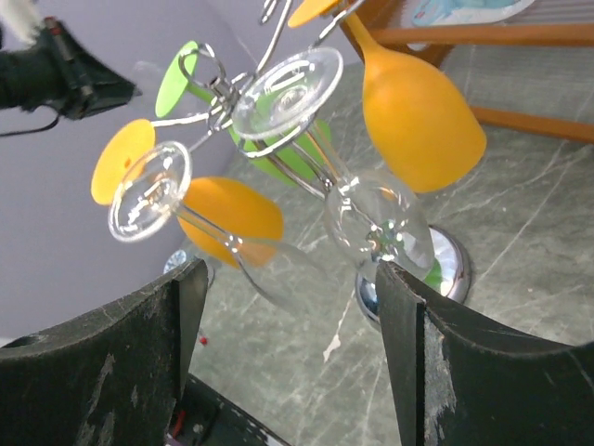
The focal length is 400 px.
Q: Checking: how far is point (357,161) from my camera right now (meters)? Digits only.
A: 0.690
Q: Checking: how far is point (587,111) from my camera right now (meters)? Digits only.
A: 0.472
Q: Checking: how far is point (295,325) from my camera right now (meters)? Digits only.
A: 0.579
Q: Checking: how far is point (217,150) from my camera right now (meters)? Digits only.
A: 0.981
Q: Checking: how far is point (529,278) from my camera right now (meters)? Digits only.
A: 0.416
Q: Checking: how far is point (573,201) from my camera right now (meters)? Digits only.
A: 0.429
